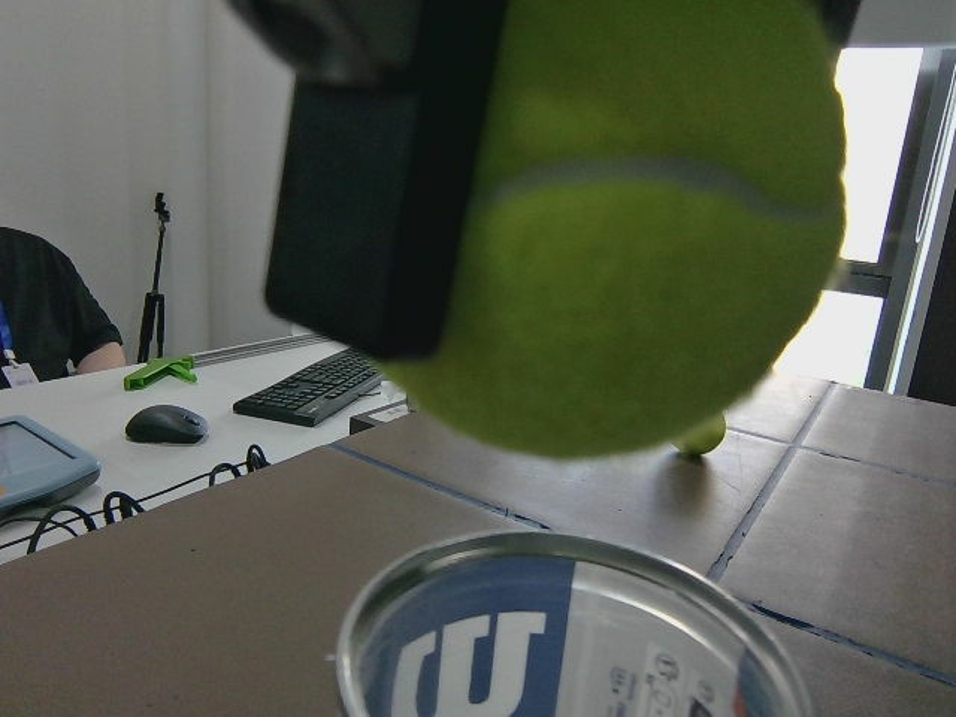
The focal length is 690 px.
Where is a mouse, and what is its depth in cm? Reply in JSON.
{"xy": [157, 424], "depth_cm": 95.9}
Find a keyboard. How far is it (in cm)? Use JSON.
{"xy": [306, 396], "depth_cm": 114.3}
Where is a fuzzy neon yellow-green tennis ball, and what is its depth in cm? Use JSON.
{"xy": [655, 230], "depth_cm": 9.7}
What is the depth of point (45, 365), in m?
1.41
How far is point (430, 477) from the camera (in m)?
0.69
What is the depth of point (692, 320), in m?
0.10
